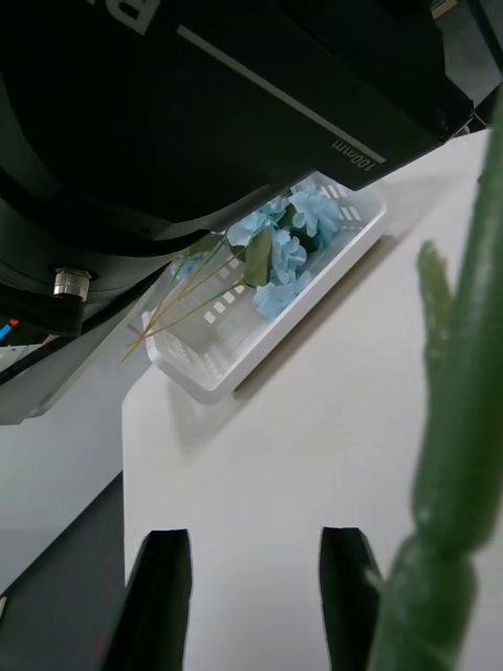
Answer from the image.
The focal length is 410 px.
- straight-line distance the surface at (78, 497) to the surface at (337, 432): 257cm
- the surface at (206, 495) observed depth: 44cm
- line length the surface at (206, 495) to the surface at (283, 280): 28cm
